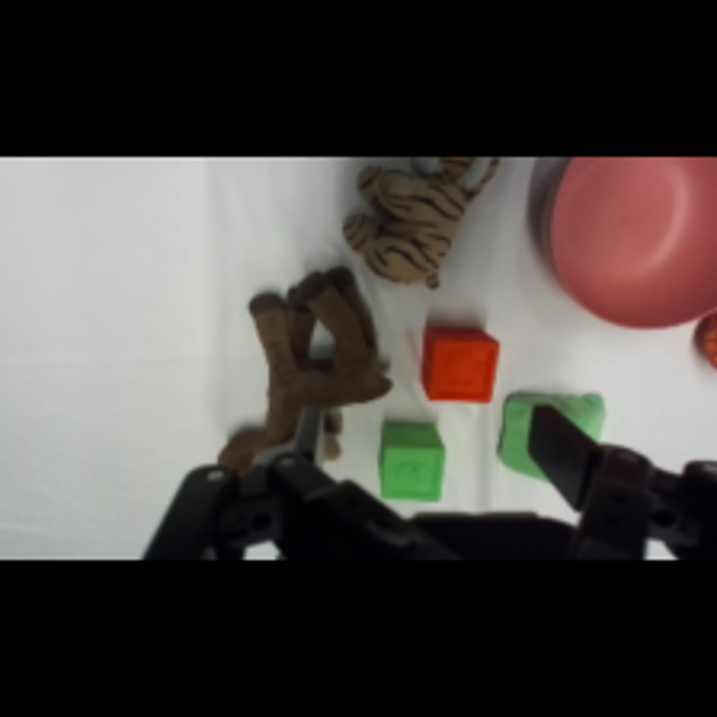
> Is a small green cube visible? Write 1 for yes and 0 for no.
1
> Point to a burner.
I don't see a burner.
> Find a smooth round pink bowl. Give the pixel, then the depth in inches.
(638,238), 13.6 inches
> Point to the red cube.
(459,363)
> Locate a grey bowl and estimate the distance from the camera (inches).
I'd need a view that shows the grey bowl, and this one doesn't.
